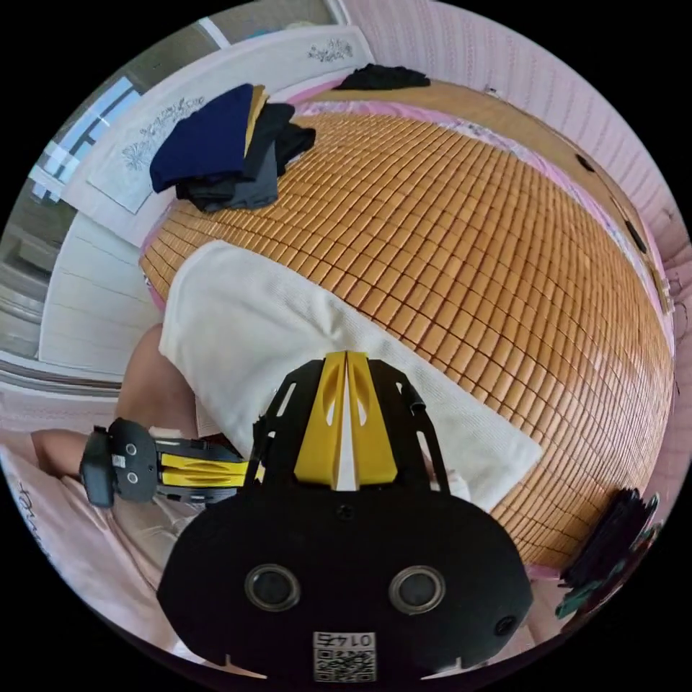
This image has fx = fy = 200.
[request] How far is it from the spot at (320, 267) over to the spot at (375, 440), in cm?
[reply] Somewhere around 27.7 cm.
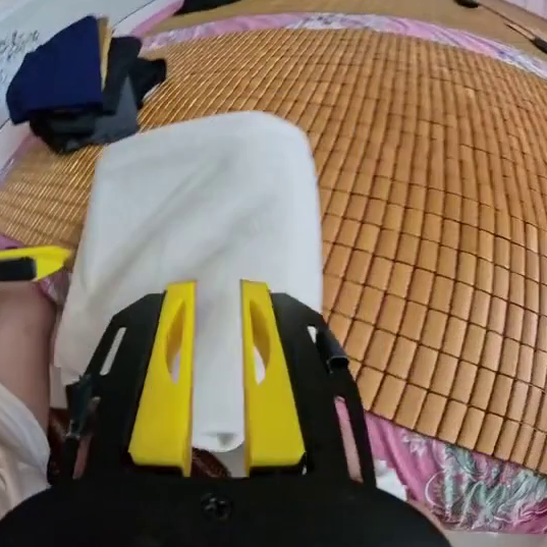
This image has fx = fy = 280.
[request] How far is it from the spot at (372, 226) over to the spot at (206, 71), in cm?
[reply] Somewhere around 54.2 cm.
